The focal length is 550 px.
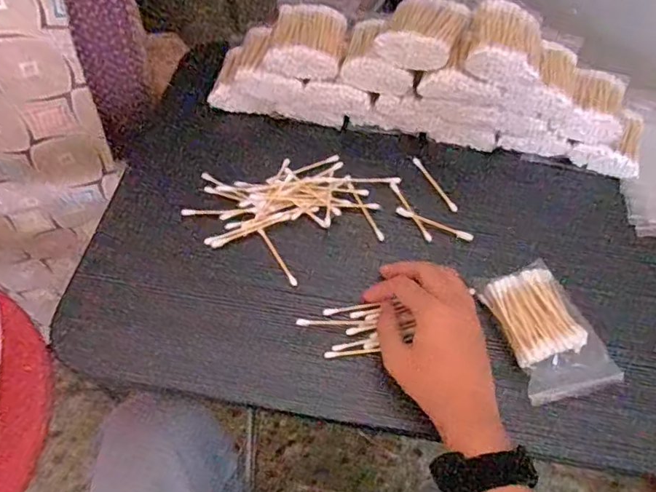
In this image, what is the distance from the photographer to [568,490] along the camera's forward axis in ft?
2.61

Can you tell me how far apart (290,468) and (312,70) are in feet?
1.96

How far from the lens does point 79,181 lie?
0.61 metres

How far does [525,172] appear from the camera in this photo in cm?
52.1

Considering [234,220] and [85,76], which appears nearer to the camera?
[234,220]

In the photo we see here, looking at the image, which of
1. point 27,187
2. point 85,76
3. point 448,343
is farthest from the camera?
point 27,187

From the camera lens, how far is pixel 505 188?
1.688ft

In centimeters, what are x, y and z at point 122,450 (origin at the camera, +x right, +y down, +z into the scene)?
(-18.4, 18.6, 49.5)

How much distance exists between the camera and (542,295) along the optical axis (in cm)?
42.7

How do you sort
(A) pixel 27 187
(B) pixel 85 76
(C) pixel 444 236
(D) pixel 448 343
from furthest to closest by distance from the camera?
(A) pixel 27 187
(B) pixel 85 76
(C) pixel 444 236
(D) pixel 448 343

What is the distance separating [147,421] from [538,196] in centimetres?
41.7

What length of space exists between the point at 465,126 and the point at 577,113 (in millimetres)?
99

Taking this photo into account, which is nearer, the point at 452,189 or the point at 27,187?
the point at 452,189

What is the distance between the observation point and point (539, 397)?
0.39 metres

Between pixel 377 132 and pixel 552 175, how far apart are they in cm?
17.2

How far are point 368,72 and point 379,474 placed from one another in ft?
1.97

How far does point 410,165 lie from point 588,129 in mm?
164

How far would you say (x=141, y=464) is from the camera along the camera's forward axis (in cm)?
48.7

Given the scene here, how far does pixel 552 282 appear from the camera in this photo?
17.35 inches

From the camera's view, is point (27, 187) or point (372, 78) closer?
point (372, 78)

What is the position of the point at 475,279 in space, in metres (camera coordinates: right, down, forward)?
(0.124, 0.029, 0.454)

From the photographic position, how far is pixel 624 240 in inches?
18.77

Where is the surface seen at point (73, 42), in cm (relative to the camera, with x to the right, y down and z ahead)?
(-21.7, -17.4, 50.6)
